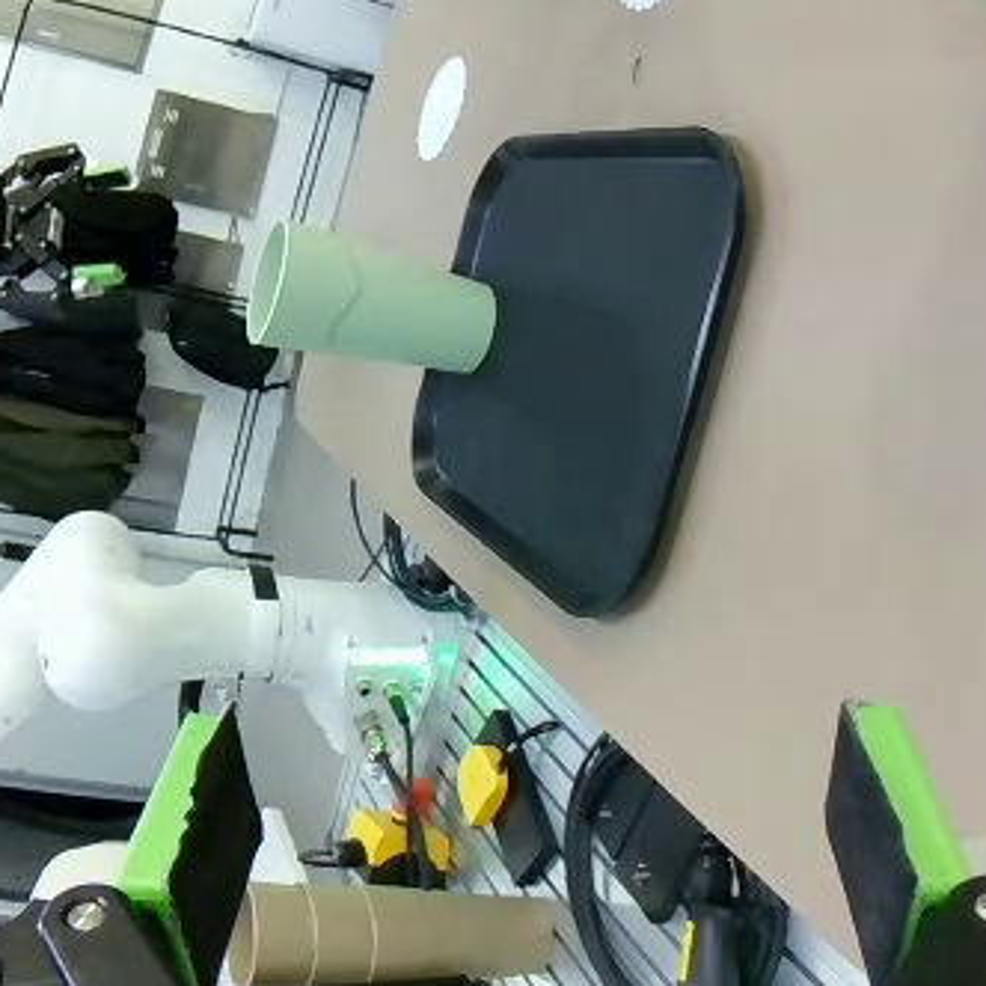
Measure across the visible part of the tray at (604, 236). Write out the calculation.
True span ≈ 26.6 cm
Edges: (517, 571), (630, 131)
Span in pixels = sqrt((630 - 517)^2 + (571 - 131)^2) = 454 px
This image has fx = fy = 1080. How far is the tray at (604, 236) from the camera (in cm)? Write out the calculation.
Depth = focal length * true span / span in pixels = 1080 * 26.6 / 454 = 63.3 cm
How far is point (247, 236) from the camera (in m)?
4.36
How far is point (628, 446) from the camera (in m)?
0.57
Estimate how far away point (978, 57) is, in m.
0.39
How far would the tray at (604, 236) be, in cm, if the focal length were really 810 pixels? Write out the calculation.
Depth = focal length * true span / span in pixels = 810 * 26.6 / 454 = 47.5 cm
